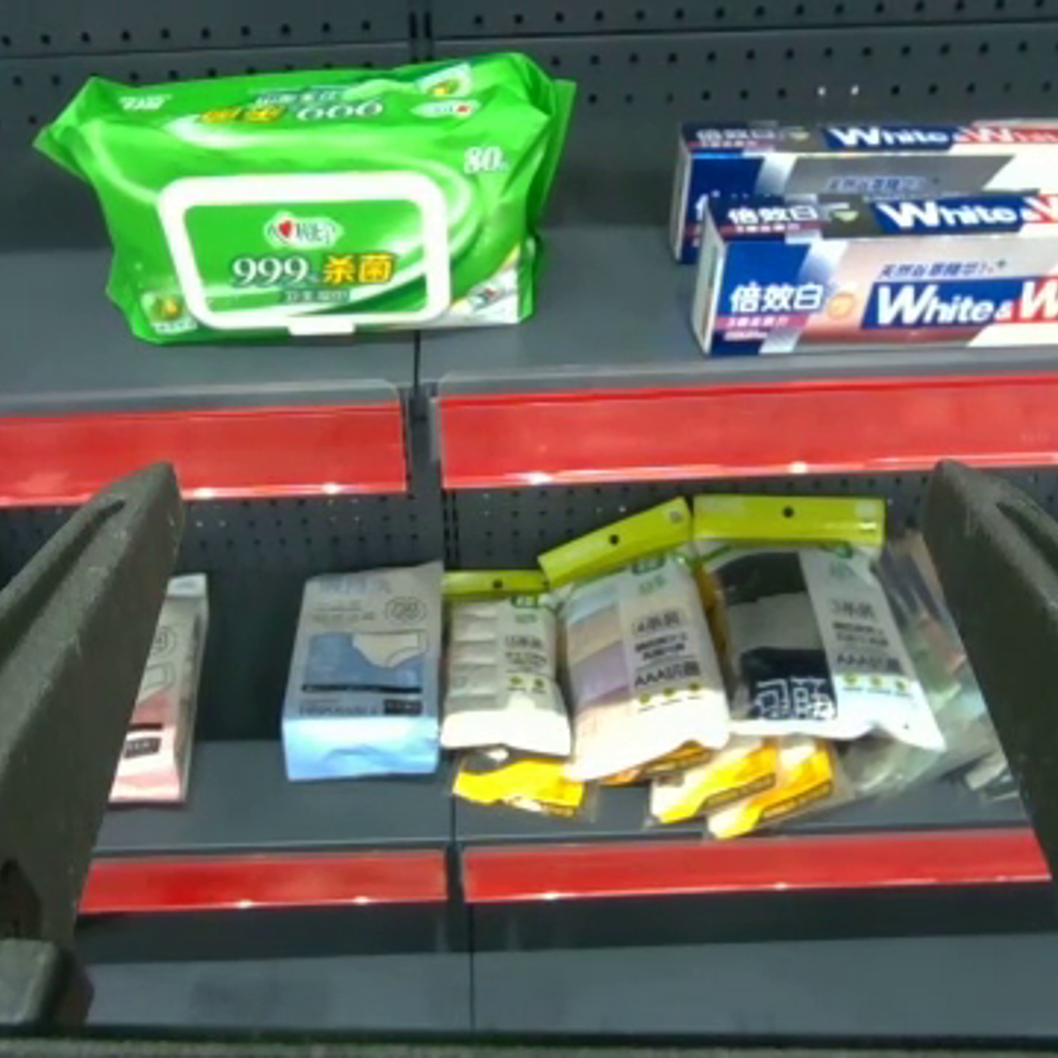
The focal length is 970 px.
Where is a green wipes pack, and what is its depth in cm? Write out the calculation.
Pixel: (321, 195)
Opposite edges: (105, 214), (548, 186)
Size in the image = √((548 - 105)² + (214 - 186)²) = 444 px
Real size ≈ 18.4 cm
Depth = focal length × real size / size in the image = 970 × 18.4 / 444 = 40.2 cm
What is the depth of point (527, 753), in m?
0.761
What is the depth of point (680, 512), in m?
0.844
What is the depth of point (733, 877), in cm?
71.7
